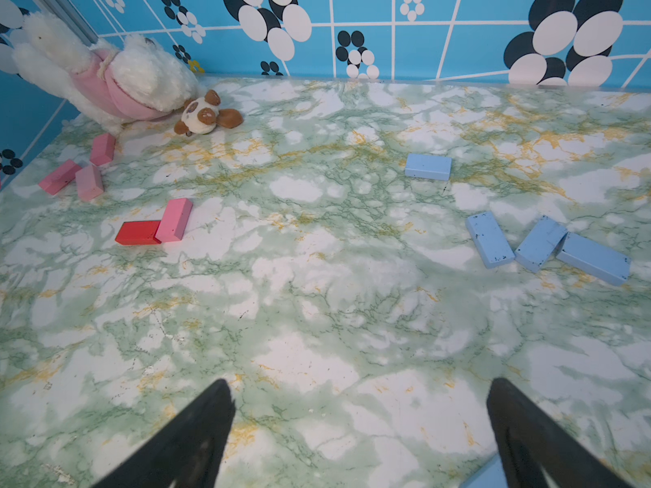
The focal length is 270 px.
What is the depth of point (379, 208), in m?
0.37
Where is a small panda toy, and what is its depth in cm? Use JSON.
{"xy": [204, 116], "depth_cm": 45.8}
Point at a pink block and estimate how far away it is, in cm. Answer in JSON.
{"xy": [179, 207], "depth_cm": 39.3}
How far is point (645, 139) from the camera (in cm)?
37.5
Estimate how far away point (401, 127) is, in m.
0.44
